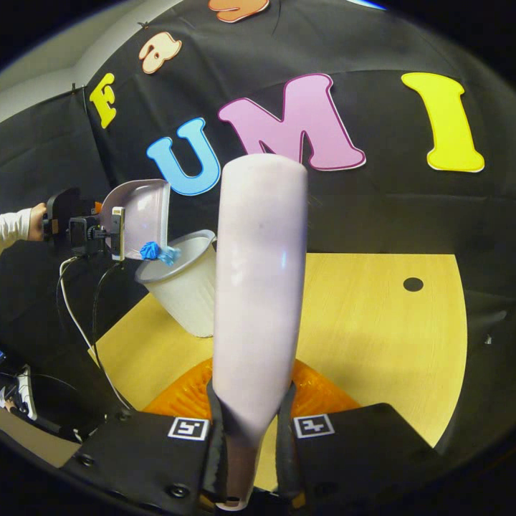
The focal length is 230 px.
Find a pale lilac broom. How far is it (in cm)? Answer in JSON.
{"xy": [256, 287], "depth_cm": 8.3}
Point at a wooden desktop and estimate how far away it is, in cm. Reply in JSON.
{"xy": [378, 336], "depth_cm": 35.9}
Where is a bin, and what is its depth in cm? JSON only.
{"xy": [185, 287], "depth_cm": 42.8}
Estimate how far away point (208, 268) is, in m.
0.445
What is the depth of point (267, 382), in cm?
8.4
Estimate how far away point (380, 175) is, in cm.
44.8
